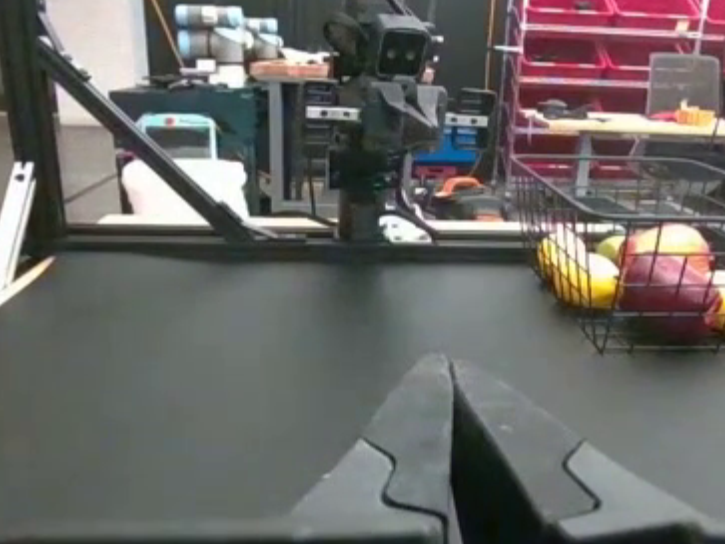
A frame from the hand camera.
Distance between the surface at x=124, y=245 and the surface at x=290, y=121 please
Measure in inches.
87 inches

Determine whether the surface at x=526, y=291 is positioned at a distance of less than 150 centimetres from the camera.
yes

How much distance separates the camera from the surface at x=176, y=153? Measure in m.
2.64 metres

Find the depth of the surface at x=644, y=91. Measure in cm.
400 centimetres

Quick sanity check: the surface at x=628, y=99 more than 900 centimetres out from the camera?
no

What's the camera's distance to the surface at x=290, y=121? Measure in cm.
287 centimetres

